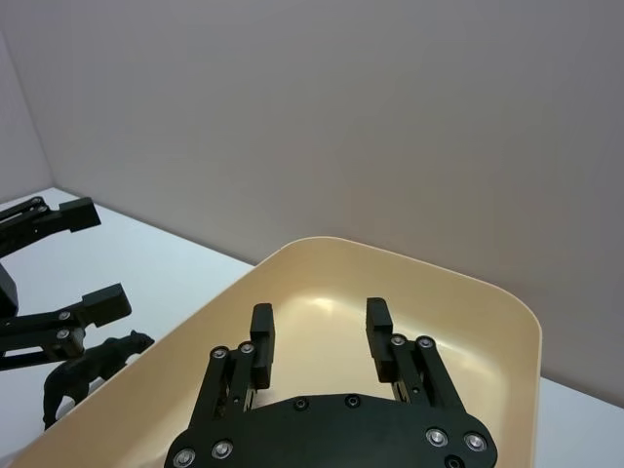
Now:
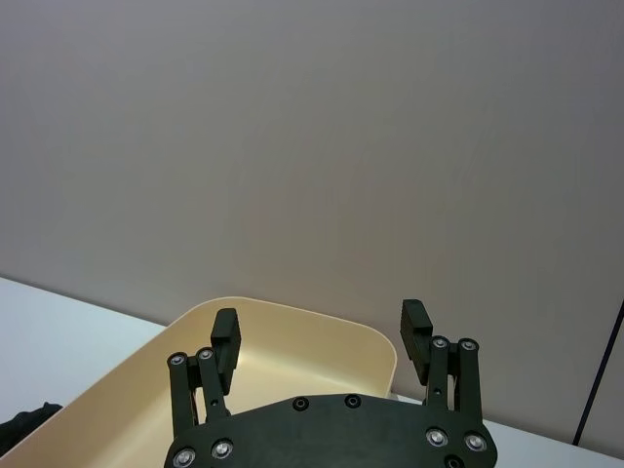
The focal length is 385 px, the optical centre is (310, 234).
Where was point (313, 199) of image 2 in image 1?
[460, 121]
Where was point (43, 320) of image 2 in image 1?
[122, 244]
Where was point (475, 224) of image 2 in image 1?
out of view
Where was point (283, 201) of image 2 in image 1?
[416, 123]
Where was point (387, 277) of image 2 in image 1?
[543, 229]
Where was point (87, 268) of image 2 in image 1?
[166, 194]
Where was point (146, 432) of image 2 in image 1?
hidden
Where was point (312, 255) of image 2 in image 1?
[442, 195]
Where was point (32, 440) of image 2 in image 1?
[127, 372]
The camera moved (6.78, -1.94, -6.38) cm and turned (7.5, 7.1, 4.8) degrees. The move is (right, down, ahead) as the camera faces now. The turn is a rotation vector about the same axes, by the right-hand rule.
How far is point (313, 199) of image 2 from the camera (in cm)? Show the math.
Same point in image 1: (460, 121)
Lens distortion: small
Without the rotation = (460, 121) rotated by (-7.5, -7.1, -4.8) degrees = (397, 168)
Shift in x = 397 - 313 = 84 px
Pixels from centre = 397 - 310 = 87 px
Depth = (focal length * move right - pixels from centre * move ahead) / shift = (385 * 6.78 - 87 * (-6.38)) / 84 = (2610.3 - (-555.06)) / 84 = 3165.36 / 84 = 37.7 cm
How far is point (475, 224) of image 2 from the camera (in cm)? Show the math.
Same point in image 1: out of view, so can't triangulate
Depth ≈ 32.3 cm
